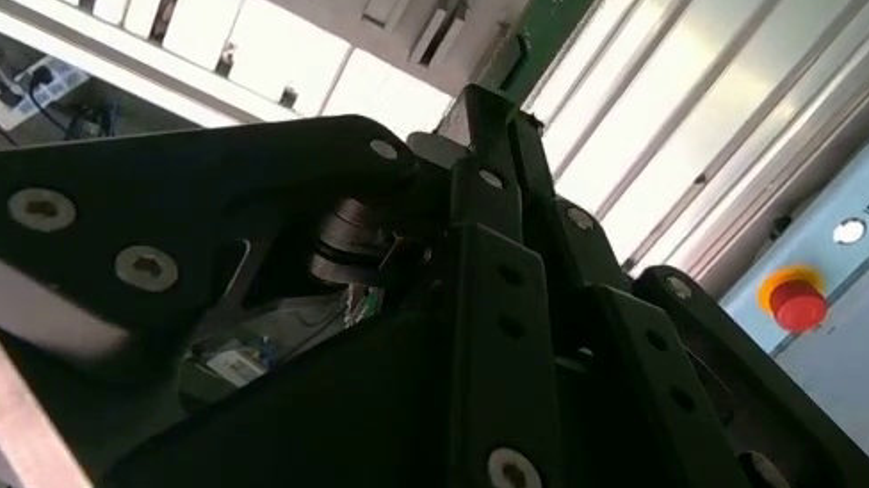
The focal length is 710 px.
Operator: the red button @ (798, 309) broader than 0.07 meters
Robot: No
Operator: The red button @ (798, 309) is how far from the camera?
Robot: It's 0.395 meters away.
